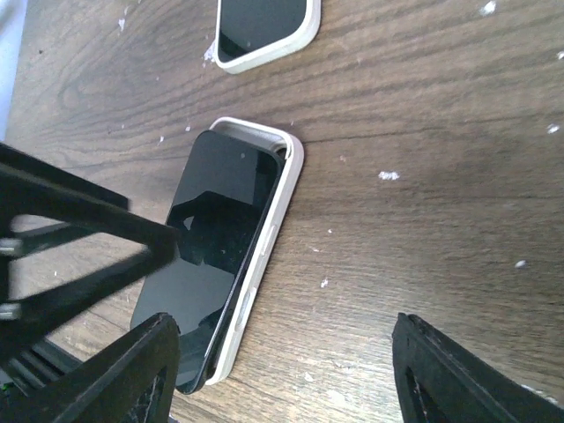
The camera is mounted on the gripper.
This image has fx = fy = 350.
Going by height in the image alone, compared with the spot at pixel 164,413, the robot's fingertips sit higher.
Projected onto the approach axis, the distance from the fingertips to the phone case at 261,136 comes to 5 in.
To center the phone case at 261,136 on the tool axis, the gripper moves 1 in left and 1 in up.
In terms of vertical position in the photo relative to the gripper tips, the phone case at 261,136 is further up.
